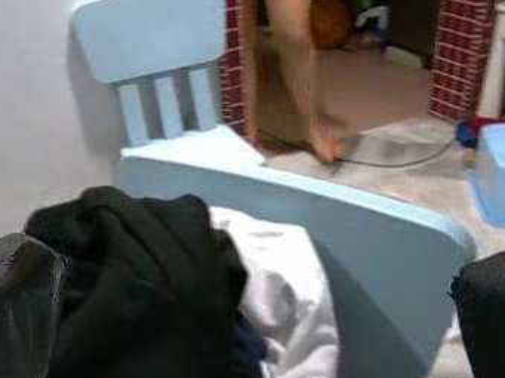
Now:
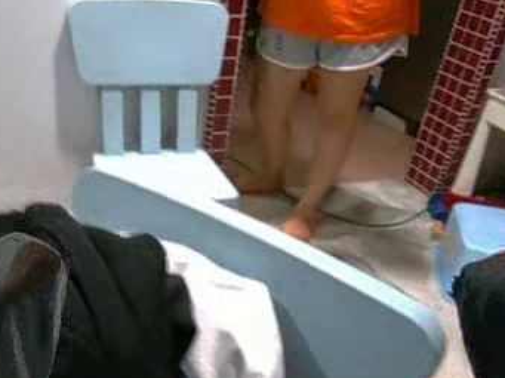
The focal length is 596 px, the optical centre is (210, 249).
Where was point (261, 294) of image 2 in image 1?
[299, 235]
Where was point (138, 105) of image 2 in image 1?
[154, 95]
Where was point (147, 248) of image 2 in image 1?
[193, 205]
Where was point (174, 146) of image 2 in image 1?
[195, 126]
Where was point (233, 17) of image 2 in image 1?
out of view
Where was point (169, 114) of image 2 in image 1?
[185, 97]
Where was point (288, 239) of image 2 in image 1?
[316, 182]
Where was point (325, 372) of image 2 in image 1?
[370, 295]
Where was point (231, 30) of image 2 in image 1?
[229, 2]
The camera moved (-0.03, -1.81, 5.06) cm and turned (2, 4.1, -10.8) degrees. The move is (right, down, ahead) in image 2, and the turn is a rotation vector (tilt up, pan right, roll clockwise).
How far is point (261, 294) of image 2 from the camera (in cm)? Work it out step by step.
Same point in image 1: (299, 235)
Lens distortion: small
Corrected for the turn = (299, 235) rotated by (-2, -4.1, 10.8) degrees = (255, 269)
Disparity in y = 269 − 294 = -25 px
Pixels from centre = 269 − 249 = 20 px
Depth = (focal length × move down − pixels from centre × move ahead) / disparity = (596 × (-1.81) − 20 × 5.06) / (-25) = (-1078.76 − 101.2) / (-25) = -1179.96 / (-25) = 47.2 cm
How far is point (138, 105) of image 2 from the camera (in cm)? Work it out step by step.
Same point in image 1: (154, 95)
Lens distortion: small
Corrected for the turn = (154, 95) rotated by (-2, -4.1, 10.8) degrees = (140, 104)
Disparity in x = 140 − 138 = 2 px, too small to triangulate
Estimated depth ≈ 143.9 cm
